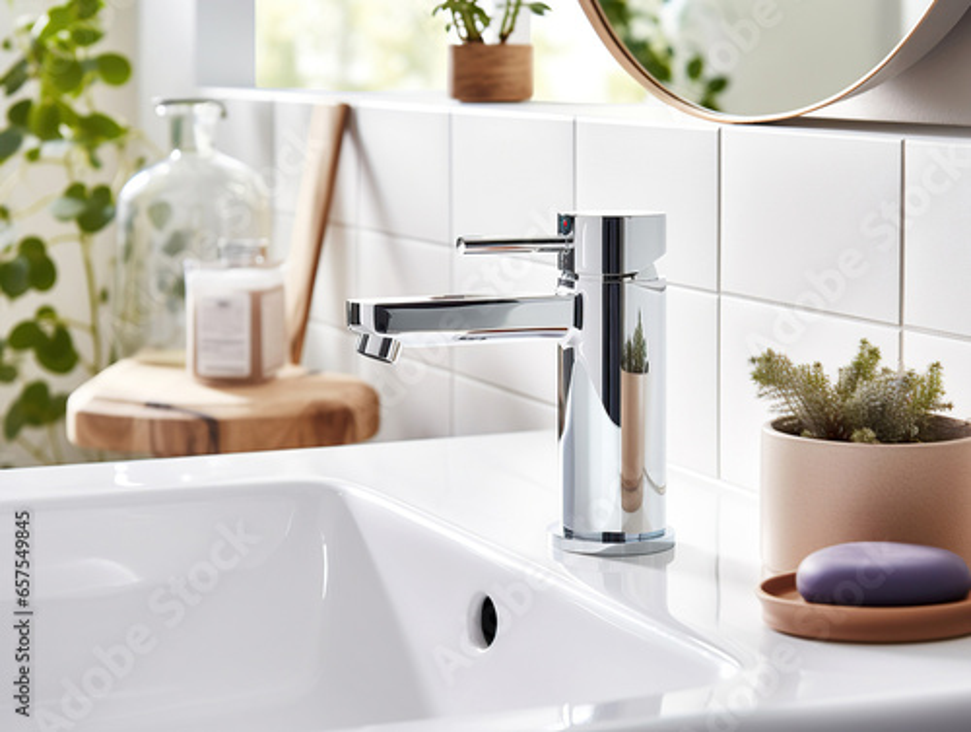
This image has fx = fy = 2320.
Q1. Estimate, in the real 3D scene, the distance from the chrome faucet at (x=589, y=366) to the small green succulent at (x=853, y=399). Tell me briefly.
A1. About 131 millimeters apart.

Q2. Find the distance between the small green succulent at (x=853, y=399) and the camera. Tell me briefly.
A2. Approximately 1021 millimeters.

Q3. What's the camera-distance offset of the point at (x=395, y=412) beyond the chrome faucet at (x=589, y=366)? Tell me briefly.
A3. I'd say 526 millimeters.

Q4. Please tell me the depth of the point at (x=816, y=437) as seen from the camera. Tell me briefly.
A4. About 1030 millimeters from the camera.

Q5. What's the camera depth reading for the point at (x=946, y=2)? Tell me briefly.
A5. I'd estimate 1067 millimeters.

